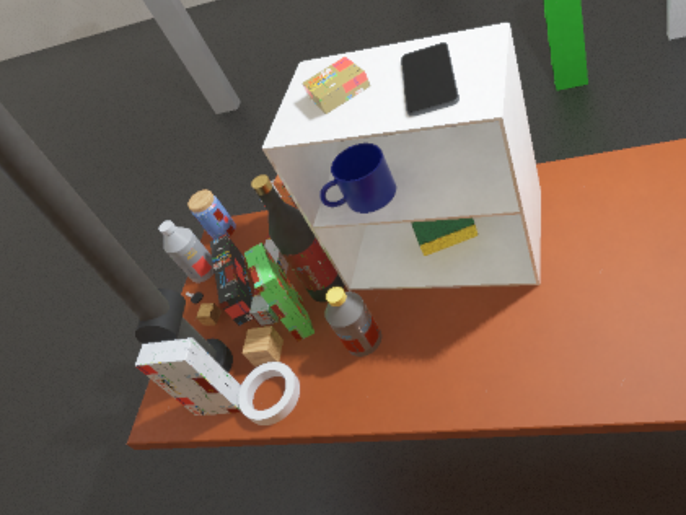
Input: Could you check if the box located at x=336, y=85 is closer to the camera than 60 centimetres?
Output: No
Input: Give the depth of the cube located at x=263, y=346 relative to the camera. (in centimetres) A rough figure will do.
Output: About 110 centimetres
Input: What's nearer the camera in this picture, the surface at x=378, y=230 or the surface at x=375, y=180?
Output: The surface at x=375, y=180
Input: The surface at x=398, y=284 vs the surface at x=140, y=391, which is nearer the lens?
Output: The surface at x=398, y=284
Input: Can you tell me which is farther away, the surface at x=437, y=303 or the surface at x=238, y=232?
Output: The surface at x=238, y=232
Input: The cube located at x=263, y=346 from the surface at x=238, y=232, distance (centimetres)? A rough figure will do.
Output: About 39 centimetres
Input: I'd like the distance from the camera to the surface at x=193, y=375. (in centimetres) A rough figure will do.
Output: About 99 centimetres
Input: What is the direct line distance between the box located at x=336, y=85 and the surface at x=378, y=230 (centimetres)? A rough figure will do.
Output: About 42 centimetres
